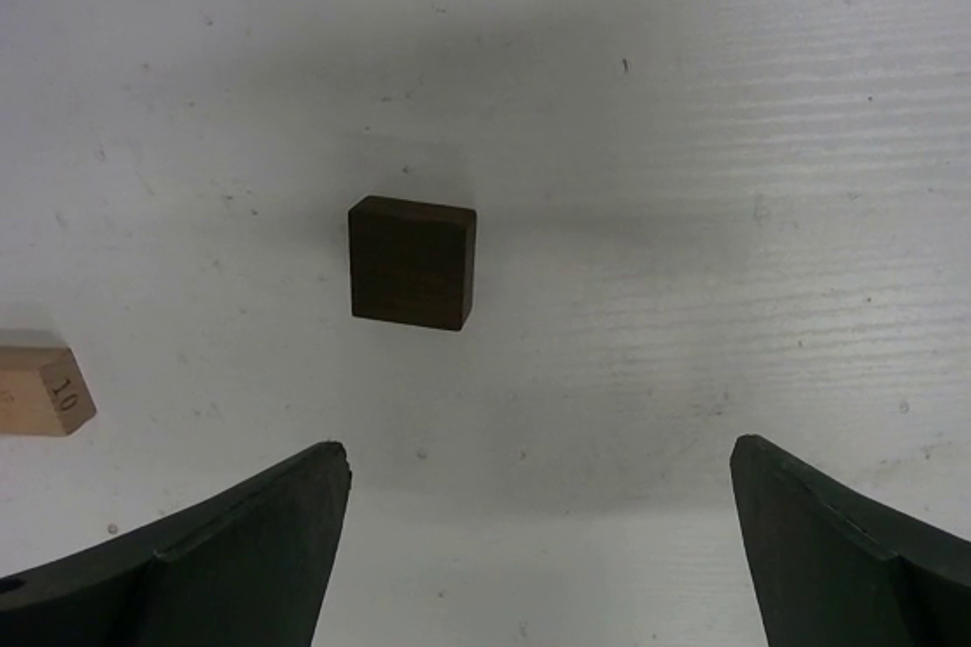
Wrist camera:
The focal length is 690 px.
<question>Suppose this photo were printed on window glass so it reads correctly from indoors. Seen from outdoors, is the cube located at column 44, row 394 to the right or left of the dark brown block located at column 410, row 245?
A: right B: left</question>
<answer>A</answer>
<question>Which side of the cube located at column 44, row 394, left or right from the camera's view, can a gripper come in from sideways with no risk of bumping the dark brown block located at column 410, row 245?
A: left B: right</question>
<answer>A</answer>
